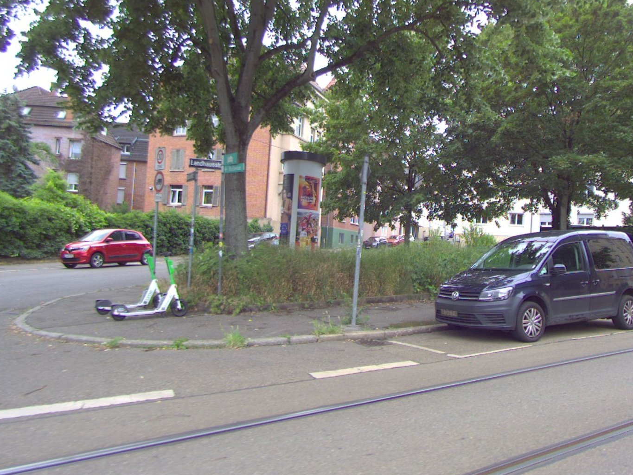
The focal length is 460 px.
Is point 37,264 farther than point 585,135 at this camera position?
Yes

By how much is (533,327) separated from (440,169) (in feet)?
56.8

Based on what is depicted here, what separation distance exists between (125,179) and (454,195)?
4517cm

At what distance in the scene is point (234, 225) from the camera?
10298 millimetres

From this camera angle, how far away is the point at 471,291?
7.17m

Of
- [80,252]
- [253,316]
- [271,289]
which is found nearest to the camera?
[253,316]

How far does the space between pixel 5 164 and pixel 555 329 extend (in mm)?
40757

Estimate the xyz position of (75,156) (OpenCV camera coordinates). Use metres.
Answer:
(-23.23, -7.52, 45.49)

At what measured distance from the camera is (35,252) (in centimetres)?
2007

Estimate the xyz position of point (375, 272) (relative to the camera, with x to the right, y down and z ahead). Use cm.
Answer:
(144, 82, 1092)

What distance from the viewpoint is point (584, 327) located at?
25.8 feet

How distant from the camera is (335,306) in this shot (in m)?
9.24

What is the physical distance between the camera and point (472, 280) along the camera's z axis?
23.7 feet

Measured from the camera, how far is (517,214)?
5049cm

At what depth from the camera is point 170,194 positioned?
142ft

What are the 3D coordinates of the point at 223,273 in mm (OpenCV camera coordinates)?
(-1895, 702, 9443)

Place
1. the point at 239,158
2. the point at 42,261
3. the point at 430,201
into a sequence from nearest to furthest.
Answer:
1. the point at 239,158
2. the point at 42,261
3. the point at 430,201

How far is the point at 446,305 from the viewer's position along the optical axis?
7.42 m

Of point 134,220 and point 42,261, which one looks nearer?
point 42,261

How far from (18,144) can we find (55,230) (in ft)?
61.6

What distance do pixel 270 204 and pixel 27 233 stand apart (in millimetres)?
18944

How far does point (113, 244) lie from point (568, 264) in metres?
17.0

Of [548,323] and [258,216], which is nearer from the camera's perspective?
[548,323]
